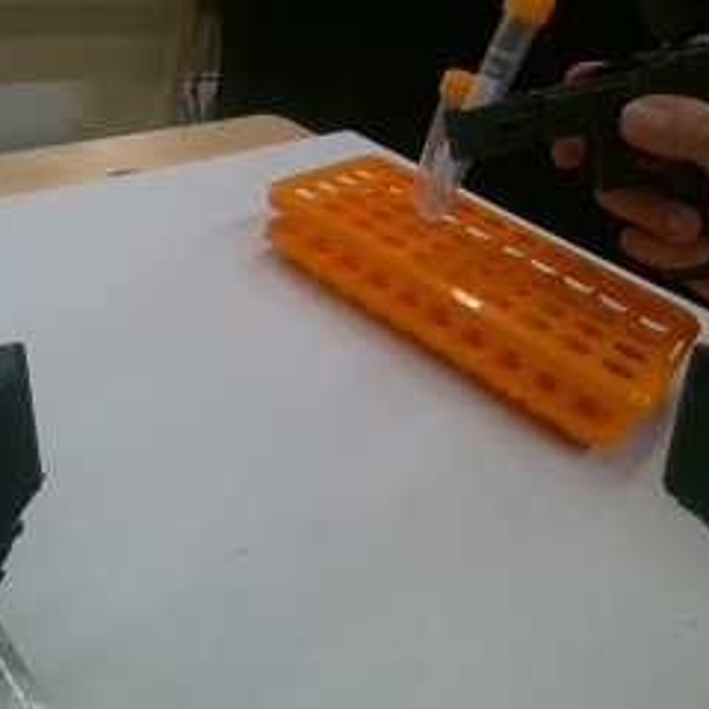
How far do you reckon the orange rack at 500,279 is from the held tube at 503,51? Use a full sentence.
The Euclidean distance from the orange rack at 500,279 to the held tube at 503,51 measures 11.8cm.
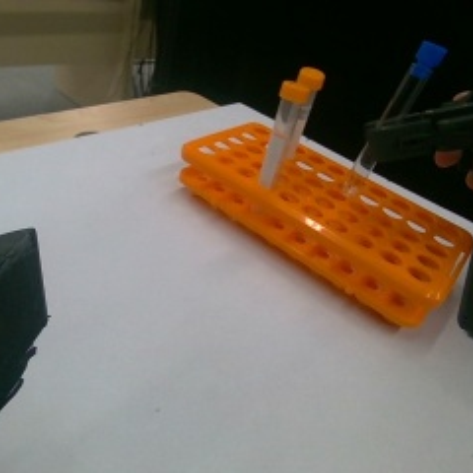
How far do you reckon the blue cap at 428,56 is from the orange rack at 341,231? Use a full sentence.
The Euclidean distance from the blue cap at 428,56 to the orange rack at 341,231 measures 13.5cm.
